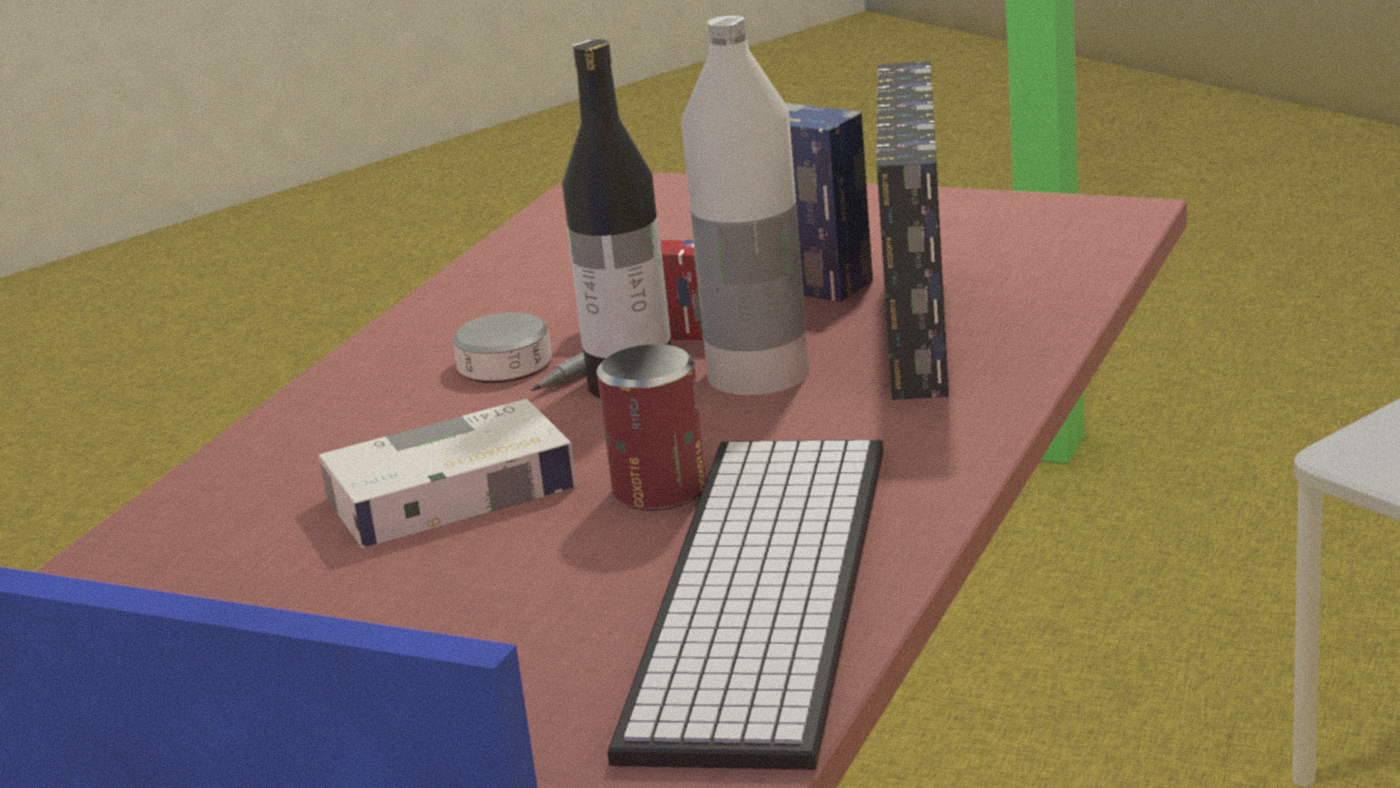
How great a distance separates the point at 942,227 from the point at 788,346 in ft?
1.271

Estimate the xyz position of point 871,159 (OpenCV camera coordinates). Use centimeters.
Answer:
(40.7, -55.6, 523.1)

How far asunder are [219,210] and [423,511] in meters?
3.825

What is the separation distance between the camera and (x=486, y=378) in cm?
192.9

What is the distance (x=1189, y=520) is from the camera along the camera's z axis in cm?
348.2

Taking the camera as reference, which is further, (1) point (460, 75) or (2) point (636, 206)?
(1) point (460, 75)

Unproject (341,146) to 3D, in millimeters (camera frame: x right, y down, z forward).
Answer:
(-896, -618, 5511)

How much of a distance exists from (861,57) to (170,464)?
265.0cm

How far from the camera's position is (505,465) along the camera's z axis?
5.571ft

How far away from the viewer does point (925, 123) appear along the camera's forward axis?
1.827 meters

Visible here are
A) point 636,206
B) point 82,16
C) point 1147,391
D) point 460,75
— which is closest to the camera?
point 636,206

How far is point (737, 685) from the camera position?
1.413 m

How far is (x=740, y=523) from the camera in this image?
1615 mm

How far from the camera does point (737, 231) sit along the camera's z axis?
179.9cm

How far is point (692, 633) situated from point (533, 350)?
513 mm

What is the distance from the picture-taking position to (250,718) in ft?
3.305

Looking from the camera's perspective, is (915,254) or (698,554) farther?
(915,254)

